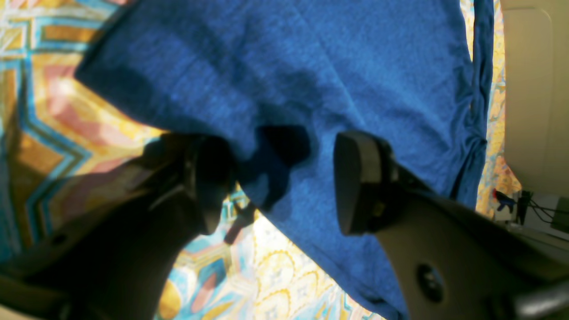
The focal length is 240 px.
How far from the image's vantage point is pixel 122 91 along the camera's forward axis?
8.6 centimetres

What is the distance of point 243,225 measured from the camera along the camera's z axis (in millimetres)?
133

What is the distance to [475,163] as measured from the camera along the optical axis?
41.2 centimetres

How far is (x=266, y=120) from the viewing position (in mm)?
120

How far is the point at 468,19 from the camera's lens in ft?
1.078

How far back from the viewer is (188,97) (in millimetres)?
94

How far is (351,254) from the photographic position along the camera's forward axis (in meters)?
0.189

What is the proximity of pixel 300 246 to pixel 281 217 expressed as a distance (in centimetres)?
3.3

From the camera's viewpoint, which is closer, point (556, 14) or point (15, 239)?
point (15, 239)

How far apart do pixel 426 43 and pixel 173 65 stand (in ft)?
0.849

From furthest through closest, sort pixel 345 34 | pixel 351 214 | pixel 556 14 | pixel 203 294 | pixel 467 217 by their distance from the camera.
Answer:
pixel 556 14 → pixel 345 34 → pixel 203 294 → pixel 351 214 → pixel 467 217

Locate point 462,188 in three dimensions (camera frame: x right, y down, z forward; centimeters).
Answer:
(29.2, 4.3, 40.3)

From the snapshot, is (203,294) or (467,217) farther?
(203,294)

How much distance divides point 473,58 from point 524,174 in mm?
600

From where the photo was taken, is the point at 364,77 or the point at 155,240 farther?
the point at 364,77

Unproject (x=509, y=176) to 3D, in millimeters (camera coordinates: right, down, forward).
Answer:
(689, 43, 744)

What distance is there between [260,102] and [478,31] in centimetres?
41.6

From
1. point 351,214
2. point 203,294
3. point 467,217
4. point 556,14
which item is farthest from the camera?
point 556,14

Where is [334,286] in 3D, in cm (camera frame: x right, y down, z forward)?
(3.8, 10.2, 19.9)

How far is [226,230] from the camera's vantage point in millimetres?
127

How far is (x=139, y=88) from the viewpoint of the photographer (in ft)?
0.282

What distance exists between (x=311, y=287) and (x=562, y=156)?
2.699ft

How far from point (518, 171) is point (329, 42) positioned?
2.934 ft
